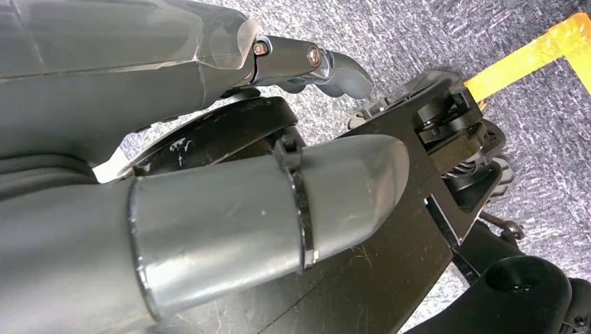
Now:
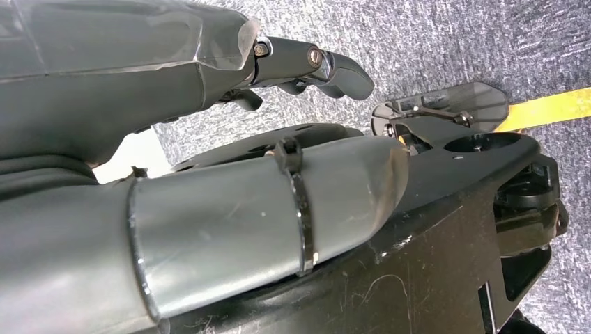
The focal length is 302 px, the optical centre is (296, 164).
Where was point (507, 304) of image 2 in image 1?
[463, 215]
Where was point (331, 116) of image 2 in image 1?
[313, 142]
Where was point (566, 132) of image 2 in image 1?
[523, 90]
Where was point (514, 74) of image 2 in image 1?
[457, 55]
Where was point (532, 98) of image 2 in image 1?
[480, 70]
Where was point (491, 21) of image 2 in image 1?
[420, 18]
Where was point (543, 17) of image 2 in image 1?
[461, 2]
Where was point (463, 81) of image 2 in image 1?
[416, 74]
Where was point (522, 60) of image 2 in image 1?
[458, 41]
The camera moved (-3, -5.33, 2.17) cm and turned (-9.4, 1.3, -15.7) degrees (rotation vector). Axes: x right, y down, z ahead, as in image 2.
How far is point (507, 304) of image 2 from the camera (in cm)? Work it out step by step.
Match in image 1: (463, 215)
Lens distortion: small
Without the rotation = (463, 215) rotated by (9.4, -1.3, 15.7) degrees = (438, 206)
Parallax in y = 206 − 304 = -98 px
Pixels from centre = 206 − 164 = 42 px
Depth = (focal length × move down − pixels from centre × move ahead) ÷ parallax = (302 × (-5.33) − 42 × 2.17) ÷ (-98) = (-1609.66 − 91.14) ÷ (-98) = -1700.8 ÷ (-98) = 17.4 cm
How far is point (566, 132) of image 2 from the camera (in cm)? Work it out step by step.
Match in image 1: (523, 90)
Lens distortion: small
Without the rotation = (523, 90) rotated by (9.4, -1.3, 15.7) degrees = (539, 104)
Parallax in y = 104 − 132 = -28 px
Pixels from centre = 104 − 164 = -60 px
Depth = (focal length × move down − pixels from centre × move ahead) ÷ parallax = (302 × (-5.33) − (-60) × 2.17) ÷ (-28) = (-1609.66 − (-130.2)) ÷ (-28) = -1479.46 ÷ (-28) = 52.8 cm
